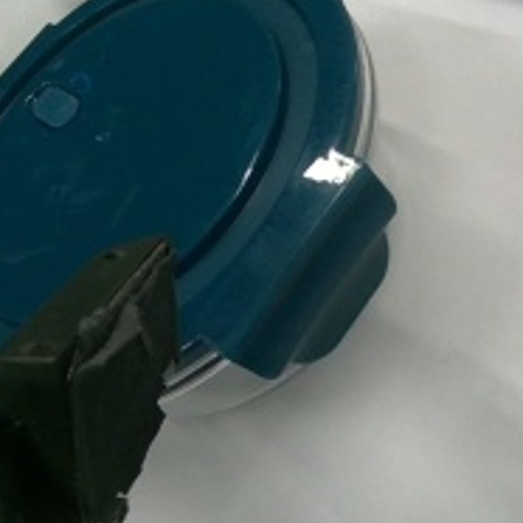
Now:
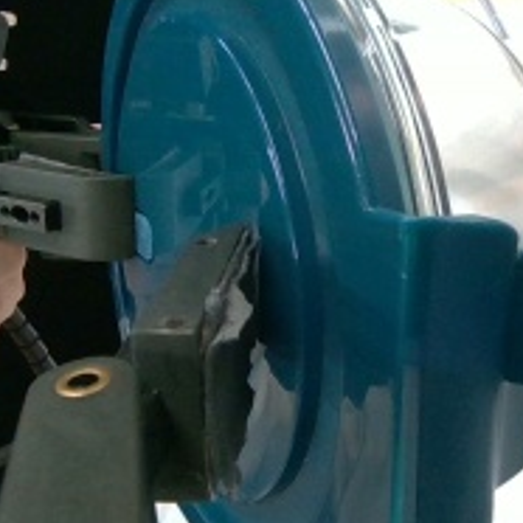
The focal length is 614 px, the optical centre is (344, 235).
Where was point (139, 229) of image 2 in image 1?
moved
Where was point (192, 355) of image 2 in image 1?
on the gripper
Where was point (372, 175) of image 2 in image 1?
moved
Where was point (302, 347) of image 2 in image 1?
moved
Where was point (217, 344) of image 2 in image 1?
on the gripper
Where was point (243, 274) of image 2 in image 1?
on the gripper
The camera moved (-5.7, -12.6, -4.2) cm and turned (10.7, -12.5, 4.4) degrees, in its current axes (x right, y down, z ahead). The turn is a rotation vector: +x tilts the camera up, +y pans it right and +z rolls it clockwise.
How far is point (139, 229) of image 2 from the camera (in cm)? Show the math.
In image 1: it moved, so can't triangulate
Estimated depth ≈ 18.4 cm
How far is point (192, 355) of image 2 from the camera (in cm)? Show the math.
In image 1: it moves with the camera, so can't triangulate
Estimated depth ≈ 6.6 cm
